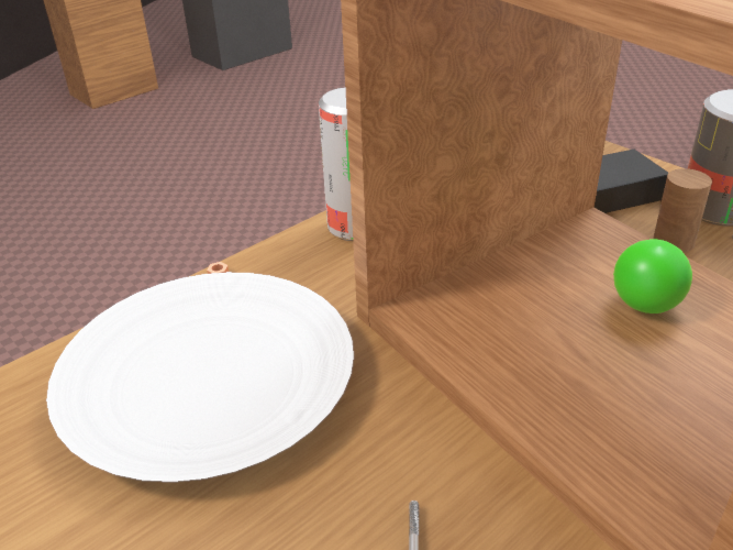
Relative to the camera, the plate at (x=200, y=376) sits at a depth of 552 mm.
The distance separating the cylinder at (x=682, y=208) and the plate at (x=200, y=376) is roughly 431 mm.
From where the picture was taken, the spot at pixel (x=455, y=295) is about 599 mm away.
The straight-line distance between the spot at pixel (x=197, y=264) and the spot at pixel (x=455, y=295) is 1829 mm.
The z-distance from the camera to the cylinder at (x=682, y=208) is 642 mm.
